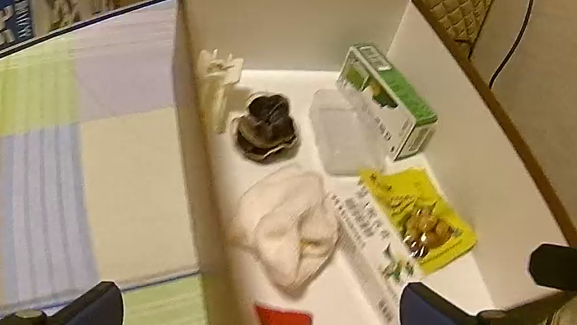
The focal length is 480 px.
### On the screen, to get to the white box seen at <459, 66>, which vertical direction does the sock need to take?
Up

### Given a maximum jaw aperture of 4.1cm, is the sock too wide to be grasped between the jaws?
Yes

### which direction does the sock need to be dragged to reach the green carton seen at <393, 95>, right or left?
Right

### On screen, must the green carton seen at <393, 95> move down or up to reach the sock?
Down

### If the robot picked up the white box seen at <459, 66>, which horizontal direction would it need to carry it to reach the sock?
Left

